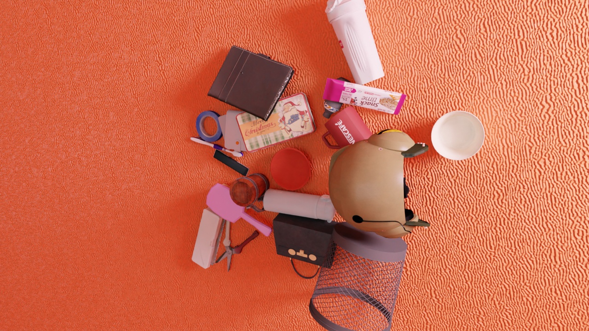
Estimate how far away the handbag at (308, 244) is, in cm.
122.1
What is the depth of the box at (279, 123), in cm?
115.5
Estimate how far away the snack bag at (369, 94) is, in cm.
104.5
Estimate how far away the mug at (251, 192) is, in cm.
120.9
